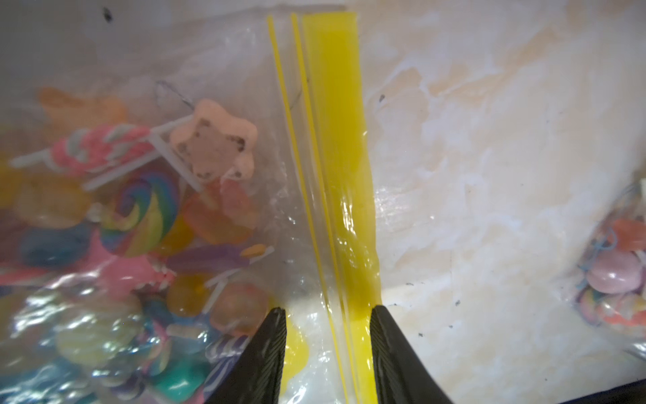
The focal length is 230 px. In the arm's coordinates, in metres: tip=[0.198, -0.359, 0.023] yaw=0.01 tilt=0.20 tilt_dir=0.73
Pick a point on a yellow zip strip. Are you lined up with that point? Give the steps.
Yellow zip strip: pixel (335, 139)
Where the gripper would land: (321, 301)
Gap right in the picture ≈ 0.006 m
Gap up in the picture ≈ 0.070 m
Picture right, in the arm's axes = (cos(yaw), sin(yaw)) = (cos(0.01), sin(0.01)) = (1.000, 0.010)
Picture up, in the arm's axes = (-sin(yaw), cos(yaw)) = (-0.010, 1.000)
Move = gap right × picture right + gap up × picture up = 0.006 × (1.000, 0.010) + 0.070 × (-0.010, 1.000) = (0.005, 0.070) m
New position = tip + move = (0.198, -0.359) + (0.005, 0.070) = (0.203, -0.289) m
Length of the move = √(0.005² + 0.070²) = 0.070 m
Lined up (within 0.02 m)? 0.070 ≥ 0.02, so no
